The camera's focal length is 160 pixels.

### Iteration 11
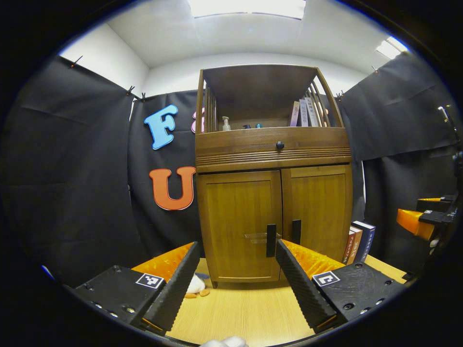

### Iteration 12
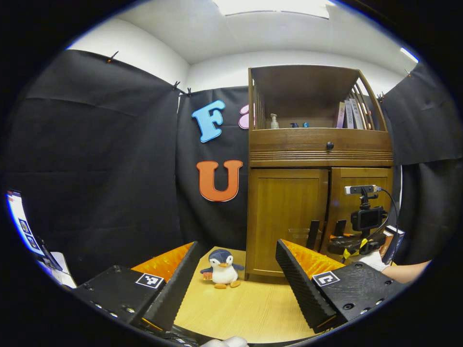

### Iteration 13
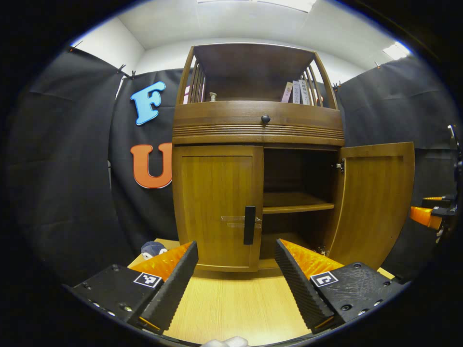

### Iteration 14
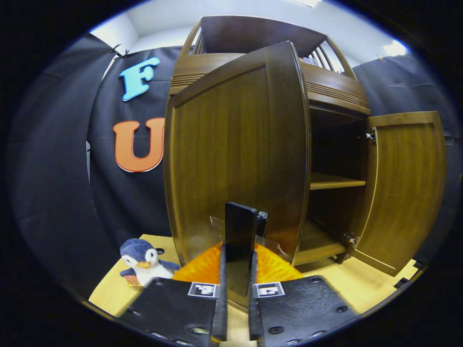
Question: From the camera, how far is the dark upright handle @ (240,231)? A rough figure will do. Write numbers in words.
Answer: Twelve centimetres.

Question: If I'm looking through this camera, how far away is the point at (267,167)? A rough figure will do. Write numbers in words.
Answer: Sixteen centimetres.

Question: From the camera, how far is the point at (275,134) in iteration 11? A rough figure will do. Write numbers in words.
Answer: Forty-eight centimetres.

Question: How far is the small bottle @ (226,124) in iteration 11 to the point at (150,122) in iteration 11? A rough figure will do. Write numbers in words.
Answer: Fifty-seven centimetres.

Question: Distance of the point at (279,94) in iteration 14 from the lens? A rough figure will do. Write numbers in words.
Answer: Fourteen centimetres.

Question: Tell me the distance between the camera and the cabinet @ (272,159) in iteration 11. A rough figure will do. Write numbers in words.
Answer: Forty-seven centimetres.

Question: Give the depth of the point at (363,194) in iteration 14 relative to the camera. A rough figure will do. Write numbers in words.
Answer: Thirty-four centimetres.

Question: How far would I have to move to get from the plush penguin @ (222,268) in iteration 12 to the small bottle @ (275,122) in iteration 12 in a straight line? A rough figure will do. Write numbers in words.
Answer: Eighty-eight centimetres.

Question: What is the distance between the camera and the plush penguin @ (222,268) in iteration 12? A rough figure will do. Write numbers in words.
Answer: Fifty-one centimetres.

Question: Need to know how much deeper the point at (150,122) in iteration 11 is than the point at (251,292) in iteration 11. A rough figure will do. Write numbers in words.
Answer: Forty-seven centimetres.

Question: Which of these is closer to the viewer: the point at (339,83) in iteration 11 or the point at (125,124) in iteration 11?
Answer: The point at (125,124) in iteration 11.

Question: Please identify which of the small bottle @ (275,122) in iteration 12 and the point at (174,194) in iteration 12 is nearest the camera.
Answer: The small bottle @ (275,122) in iteration 12.

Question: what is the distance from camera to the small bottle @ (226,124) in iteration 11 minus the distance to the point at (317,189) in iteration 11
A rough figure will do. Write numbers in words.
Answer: Thirty-eight centimetres.

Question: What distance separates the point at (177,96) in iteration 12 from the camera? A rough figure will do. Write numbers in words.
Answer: One hundred six centimetres.

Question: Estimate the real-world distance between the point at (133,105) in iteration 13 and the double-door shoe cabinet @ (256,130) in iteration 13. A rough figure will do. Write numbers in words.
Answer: Ninety-two centimetres.

